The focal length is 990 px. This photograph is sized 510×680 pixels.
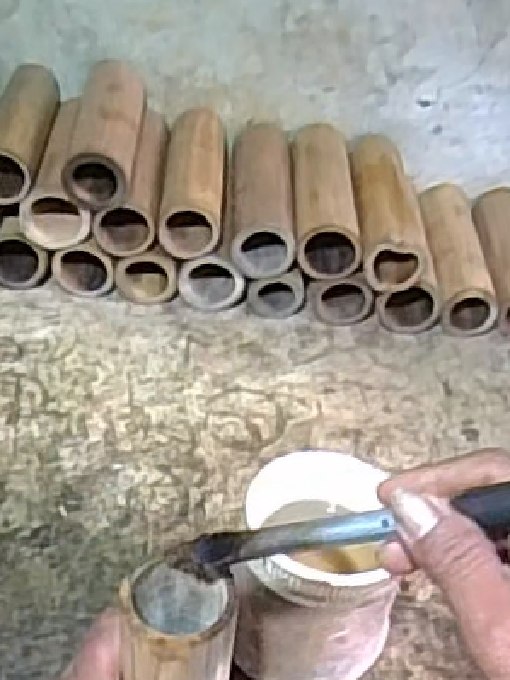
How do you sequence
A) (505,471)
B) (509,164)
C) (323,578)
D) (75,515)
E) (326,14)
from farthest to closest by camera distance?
(509,164), (326,14), (75,515), (323,578), (505,471)

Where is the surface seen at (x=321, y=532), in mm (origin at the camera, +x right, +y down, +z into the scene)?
(27, 79, 400)

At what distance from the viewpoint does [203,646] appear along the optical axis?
0.434m

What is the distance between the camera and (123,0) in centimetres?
89.4

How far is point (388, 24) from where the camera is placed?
896mm

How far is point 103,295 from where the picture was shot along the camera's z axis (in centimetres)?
87.7

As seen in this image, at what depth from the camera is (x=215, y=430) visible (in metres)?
0.768

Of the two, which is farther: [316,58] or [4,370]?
[316,58]

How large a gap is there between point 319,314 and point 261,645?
37.3 centimetres

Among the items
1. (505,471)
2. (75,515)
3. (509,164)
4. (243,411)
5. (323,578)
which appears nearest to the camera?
(505,471)

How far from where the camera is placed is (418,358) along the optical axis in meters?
0.870

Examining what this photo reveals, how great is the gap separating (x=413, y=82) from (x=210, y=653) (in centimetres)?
64.2

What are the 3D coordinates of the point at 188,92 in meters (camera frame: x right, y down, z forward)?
(-0.063, -0.234, 0.944)

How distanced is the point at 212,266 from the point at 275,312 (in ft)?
0.232

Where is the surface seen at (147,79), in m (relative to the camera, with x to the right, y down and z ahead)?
(-0.101, -0.245, 0.935)

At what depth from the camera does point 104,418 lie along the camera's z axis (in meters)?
0.767

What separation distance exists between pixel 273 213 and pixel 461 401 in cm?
22.2

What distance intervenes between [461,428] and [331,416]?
105 mm

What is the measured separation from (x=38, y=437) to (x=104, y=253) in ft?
0.606

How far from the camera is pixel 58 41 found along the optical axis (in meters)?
0.915

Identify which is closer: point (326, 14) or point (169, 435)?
point (169, 435)

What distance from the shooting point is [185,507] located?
708 mm
